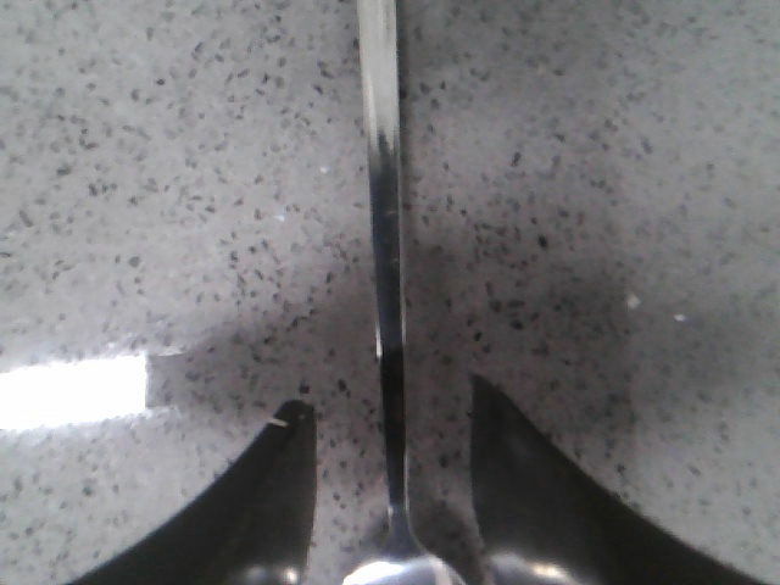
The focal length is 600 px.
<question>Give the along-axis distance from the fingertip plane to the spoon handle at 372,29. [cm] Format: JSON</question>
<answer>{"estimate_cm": 5.0}</answer>
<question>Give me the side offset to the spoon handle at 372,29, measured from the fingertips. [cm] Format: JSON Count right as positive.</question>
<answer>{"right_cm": -0.6}</answer>
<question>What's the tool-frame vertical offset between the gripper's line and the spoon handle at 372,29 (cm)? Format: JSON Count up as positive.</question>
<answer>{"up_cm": 7.6}</answer>
